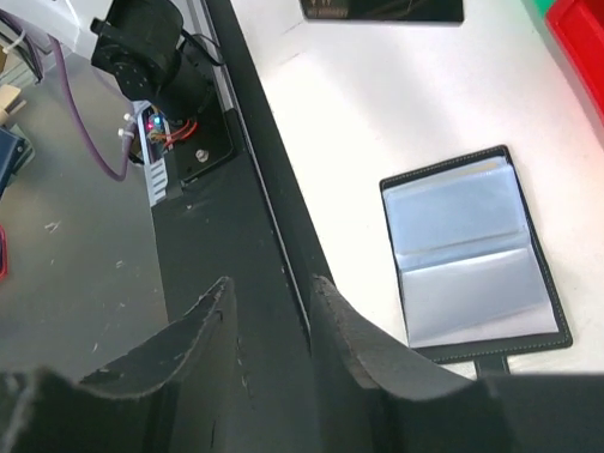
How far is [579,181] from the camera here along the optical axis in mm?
344

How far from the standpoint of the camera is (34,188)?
610 millimetres

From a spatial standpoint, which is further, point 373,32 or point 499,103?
point 373,32

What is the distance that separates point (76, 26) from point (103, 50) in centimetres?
2.9

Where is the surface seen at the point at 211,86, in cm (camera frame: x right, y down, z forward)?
(-10.1, -15.4, 51.4)

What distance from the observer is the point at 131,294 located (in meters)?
0.474

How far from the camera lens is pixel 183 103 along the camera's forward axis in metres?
0.491

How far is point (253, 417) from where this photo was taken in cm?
37.5

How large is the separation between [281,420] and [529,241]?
22.8 centimetres

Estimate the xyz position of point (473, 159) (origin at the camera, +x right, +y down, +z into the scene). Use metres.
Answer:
(0.137, -0.053, 0.380)

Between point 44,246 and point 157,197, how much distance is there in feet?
0.576

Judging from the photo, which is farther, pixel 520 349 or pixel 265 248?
pixel 265 248

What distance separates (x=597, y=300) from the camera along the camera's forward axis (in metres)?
0.314

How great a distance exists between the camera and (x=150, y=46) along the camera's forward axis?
41.6 cm

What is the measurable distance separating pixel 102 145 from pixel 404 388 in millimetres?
597

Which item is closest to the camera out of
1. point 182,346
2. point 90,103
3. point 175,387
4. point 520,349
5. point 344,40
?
point 175,387

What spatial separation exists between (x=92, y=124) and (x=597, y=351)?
599mm

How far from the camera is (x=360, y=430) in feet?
0.190

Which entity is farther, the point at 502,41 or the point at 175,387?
the point at 502,41

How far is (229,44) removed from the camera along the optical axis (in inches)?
22.04

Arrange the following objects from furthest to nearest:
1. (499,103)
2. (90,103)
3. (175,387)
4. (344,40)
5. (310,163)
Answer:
(90,103) > (344,40) > (310,163) > (499,103) > (175,387)

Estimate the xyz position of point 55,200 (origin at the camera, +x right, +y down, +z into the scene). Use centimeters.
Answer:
(-31.7, -3.3, 58.2)

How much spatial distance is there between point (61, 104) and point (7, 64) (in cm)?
23.1
